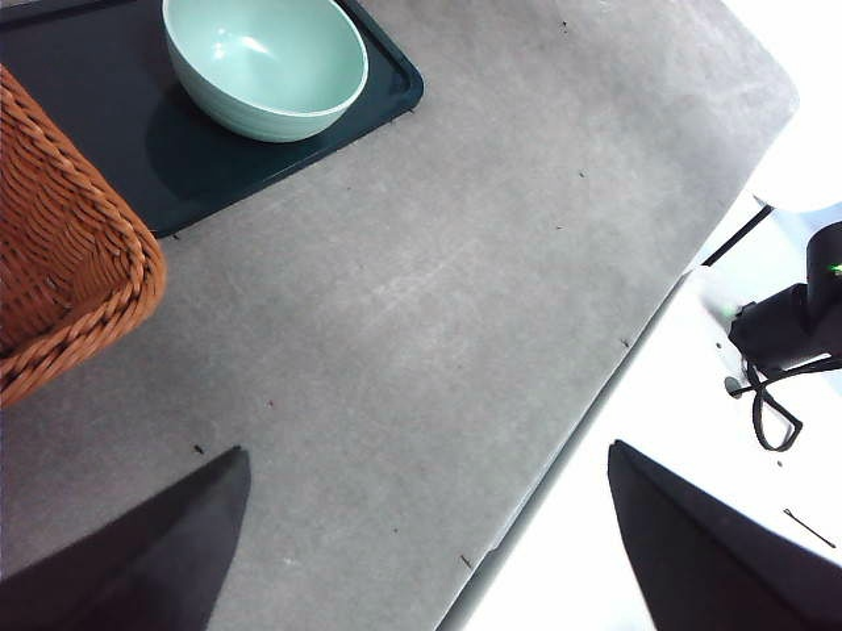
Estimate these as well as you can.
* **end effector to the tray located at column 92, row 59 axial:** 289 millimetres.
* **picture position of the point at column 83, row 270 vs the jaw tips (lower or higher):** Higher.
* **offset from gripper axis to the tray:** Left 206 millimetres; up 90 millimetres.
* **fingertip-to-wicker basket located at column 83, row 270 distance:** 232 millimetres.
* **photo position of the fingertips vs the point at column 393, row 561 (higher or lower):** Higher.
